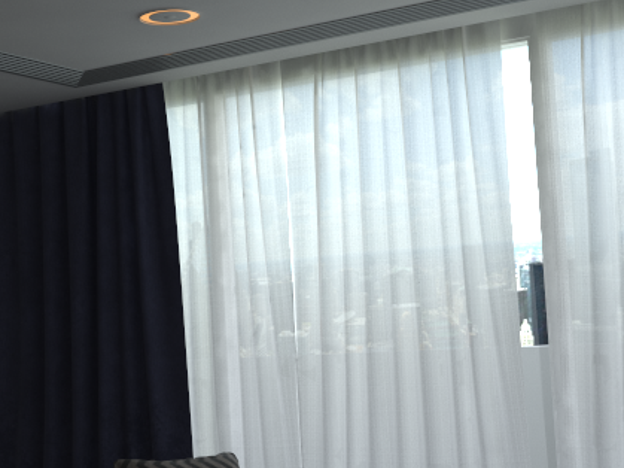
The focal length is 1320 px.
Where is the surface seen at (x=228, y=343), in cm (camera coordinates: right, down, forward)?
(-42, 54, 653)

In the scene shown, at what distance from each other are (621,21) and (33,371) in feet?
11.5

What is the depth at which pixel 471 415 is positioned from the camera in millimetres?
5929

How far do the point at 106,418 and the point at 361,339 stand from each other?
1.45 meters

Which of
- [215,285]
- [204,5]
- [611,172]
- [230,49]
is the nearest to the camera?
[204,5]

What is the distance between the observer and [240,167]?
6.56 metres

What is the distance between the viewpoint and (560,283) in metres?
5.68

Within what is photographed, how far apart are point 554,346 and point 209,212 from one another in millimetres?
1818

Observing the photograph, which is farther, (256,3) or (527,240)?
(527,240)

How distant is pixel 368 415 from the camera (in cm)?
610

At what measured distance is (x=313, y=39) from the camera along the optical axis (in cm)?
593

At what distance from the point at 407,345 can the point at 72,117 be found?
87.5 inches

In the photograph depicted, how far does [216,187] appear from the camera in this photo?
6595mm

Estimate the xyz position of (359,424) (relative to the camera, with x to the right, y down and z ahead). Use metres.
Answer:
(0.22, 0.88, 6.19)

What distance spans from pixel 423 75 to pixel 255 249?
117 centimetres

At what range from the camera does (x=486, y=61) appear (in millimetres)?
5938

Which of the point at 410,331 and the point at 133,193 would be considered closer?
the point at 410,331

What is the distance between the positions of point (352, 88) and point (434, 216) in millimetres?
744

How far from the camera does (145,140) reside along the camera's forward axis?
6.76 meters

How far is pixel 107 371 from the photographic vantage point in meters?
6.74

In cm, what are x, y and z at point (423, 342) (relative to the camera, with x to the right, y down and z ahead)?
(49, 48, 598)

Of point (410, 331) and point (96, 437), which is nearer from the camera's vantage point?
point (410, 331)

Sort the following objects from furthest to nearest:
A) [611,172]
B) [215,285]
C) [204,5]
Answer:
[215,285], [611,172], [204,5]
